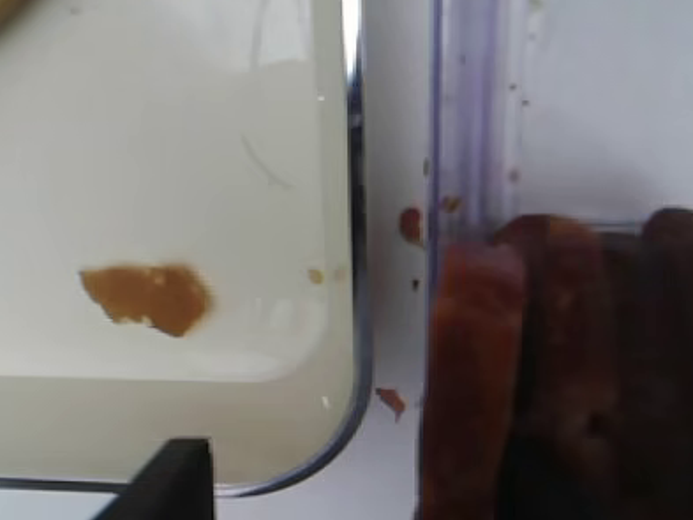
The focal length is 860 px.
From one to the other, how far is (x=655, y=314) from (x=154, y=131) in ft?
0.313

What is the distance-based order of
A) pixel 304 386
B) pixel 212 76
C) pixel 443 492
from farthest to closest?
pixel 304 386 > pixel 212 76 > pixel 443 492

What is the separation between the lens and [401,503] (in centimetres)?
19.4

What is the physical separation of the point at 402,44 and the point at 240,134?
0.112 feet

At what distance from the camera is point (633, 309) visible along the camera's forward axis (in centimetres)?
11.9

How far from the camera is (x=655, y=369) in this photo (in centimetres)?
11.5

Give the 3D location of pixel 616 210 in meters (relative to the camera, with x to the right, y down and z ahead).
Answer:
(0.050, -0.009, 0.159)

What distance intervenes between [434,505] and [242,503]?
2.3 cm

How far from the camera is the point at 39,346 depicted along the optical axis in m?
0.185

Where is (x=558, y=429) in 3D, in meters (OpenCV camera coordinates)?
(0.028, 0.022, 0.112)

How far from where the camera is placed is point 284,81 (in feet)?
0.510

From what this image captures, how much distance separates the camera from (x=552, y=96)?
0.500 ft

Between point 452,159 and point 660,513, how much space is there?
7.2cm

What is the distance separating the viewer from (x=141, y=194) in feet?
0.551

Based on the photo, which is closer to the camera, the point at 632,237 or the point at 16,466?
the point at 632,237

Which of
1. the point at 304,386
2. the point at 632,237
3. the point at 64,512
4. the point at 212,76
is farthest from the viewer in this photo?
the point at 64,512

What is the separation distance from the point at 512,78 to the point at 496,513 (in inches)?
3.34

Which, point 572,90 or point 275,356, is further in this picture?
point 275,356

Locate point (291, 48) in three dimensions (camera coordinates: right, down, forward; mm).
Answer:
(-10, -37, 153)

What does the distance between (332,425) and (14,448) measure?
0.214 feet

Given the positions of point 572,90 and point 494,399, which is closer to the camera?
point 494,399

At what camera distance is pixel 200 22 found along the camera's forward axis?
15.3 centimetres

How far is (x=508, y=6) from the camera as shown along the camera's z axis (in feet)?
0.484
